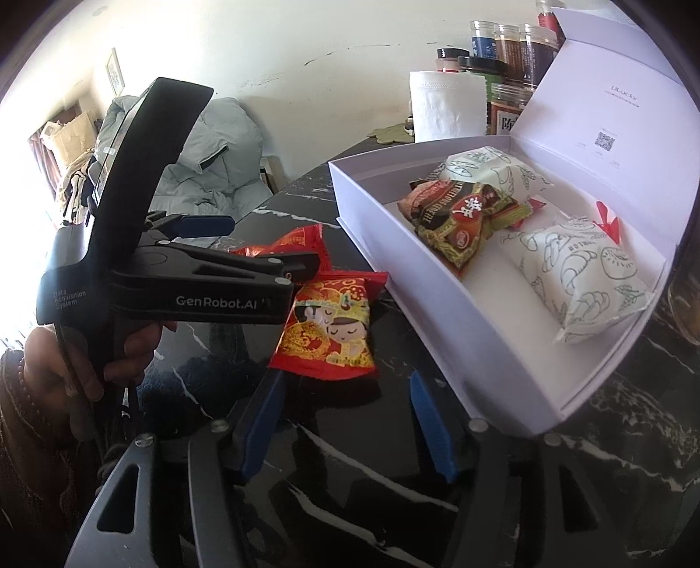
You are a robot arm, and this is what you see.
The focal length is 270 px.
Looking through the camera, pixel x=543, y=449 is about 5.5 centimetres away.
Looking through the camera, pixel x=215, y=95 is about 65.7 centimetres away.
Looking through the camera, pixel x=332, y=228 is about 23.5 centimetres away.
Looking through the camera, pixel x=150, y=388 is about 15.1 centimetres away.
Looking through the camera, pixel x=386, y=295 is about 17.3 centimetres away.
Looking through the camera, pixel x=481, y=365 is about 9.4 centimetres away.
